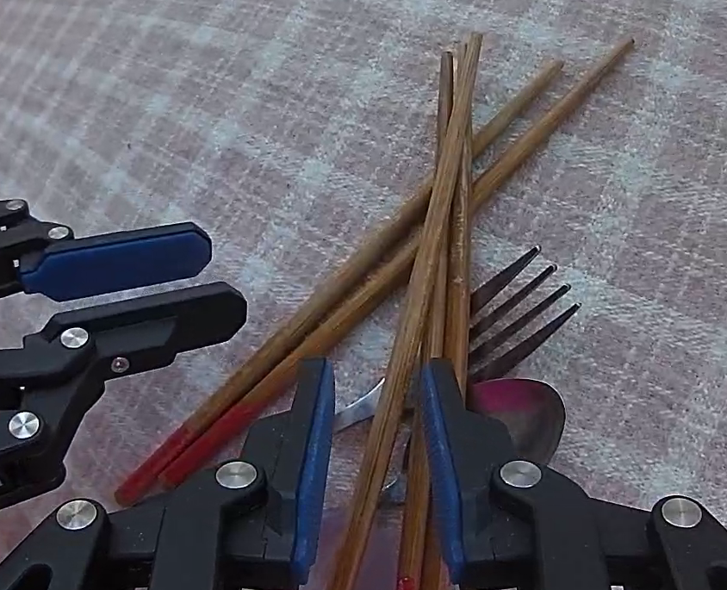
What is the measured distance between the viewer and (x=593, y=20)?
6.08 inches

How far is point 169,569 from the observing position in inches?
2.43

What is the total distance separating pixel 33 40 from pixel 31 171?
131 mm

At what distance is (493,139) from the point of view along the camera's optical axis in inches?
6.20

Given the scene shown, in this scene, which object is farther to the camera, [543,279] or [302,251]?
[302,251]

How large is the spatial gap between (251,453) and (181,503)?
1.9 cm

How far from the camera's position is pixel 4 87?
29.4 cm

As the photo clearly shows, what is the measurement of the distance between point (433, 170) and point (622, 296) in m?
0.07

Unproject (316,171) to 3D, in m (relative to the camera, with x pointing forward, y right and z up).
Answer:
(0.181, -0.017, 0.043)

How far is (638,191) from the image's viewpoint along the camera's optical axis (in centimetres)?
14.0

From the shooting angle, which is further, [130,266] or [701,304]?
[130,266]

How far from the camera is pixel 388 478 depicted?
147 mm

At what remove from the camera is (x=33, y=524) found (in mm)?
198

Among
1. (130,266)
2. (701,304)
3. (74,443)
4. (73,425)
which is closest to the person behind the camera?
(73,425)

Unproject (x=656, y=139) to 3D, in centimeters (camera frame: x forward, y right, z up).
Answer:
(14.0, 9.0, 4.6)

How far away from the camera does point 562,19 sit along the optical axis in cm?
15.9

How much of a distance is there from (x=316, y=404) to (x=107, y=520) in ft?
0.16

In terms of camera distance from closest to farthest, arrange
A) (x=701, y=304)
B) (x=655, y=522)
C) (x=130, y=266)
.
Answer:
(x=655, y=522) < (x=701, y=304) < (x=130, y=266)

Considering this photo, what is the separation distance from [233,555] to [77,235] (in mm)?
200

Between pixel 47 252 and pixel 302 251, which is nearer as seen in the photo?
pixel 47 252

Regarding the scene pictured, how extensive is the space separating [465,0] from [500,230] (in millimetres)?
93

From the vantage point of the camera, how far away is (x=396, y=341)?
0.475 ft

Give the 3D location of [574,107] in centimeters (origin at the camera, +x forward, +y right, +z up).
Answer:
(14.9, 6.6, 5.8)
